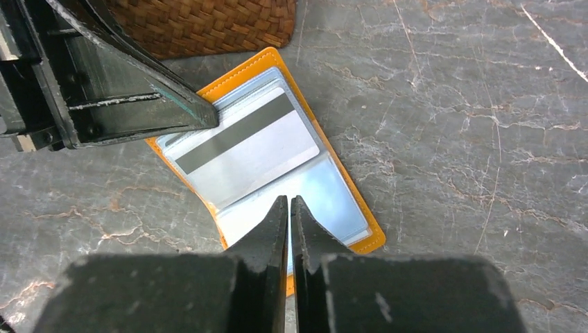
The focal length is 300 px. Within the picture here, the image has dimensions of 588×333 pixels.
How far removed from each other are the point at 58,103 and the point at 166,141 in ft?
0.19

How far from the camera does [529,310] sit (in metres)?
0.17

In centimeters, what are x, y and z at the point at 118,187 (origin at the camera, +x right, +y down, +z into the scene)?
(-15.5, 1.8, 26.5)

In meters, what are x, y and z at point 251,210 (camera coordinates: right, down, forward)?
(-0.029, 0.031, 0.213)

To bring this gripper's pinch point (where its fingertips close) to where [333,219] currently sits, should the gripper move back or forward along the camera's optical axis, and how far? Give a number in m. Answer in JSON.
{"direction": "forward", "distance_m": 0.051}

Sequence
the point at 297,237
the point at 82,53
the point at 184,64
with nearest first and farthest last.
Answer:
the point at 297,237
the point at 82,53
the point at 184,64

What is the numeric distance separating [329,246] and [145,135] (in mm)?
145

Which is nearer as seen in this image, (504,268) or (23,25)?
(23,25)

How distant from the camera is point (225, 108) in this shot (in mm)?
186

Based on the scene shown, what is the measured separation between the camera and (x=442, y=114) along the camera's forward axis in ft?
0.68

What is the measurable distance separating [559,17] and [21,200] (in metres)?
0.47

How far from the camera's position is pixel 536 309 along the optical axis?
0.17m

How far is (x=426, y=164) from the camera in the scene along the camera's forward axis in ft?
0.66

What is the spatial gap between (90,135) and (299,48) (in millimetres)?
166

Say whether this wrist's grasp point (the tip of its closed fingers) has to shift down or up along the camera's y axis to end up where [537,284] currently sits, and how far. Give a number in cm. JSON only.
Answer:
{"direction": "down", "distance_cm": 5.0}

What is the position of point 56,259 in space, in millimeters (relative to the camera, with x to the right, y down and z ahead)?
(-210, 82, 264)

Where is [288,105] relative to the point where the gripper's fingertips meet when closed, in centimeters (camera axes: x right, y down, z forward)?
(-0.1, -5.5, 3.8)

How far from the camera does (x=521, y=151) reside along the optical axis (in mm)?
188

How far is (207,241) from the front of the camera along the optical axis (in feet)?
0.76

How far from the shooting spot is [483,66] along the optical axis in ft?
0.68

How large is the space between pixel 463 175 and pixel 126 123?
216 millimetres

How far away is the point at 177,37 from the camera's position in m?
0.24

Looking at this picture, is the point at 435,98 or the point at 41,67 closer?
the point at 41,67

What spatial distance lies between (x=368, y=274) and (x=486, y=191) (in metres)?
0.19

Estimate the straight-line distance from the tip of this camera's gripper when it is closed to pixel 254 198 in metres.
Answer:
0.07

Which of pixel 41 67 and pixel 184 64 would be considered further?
pixel 184 64

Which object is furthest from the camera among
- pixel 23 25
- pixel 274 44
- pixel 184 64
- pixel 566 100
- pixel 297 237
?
pixel 184 64
